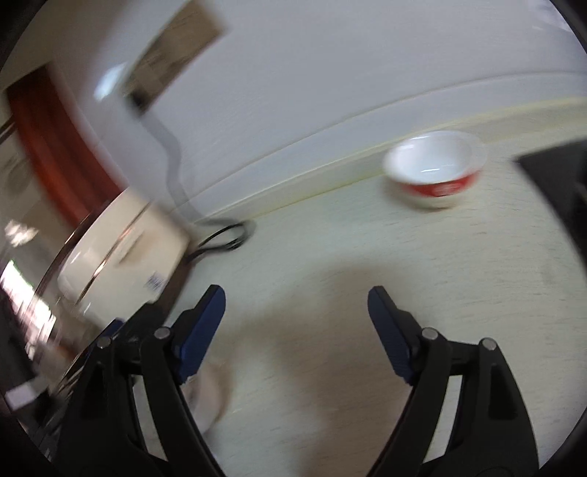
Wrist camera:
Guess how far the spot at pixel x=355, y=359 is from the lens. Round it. Around 16 centimeters
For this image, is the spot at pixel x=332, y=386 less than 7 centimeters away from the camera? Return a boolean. False
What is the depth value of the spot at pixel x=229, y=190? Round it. Around 43 centimeters
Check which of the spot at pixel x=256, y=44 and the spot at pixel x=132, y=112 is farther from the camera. The spot at pixel x=132, y=112
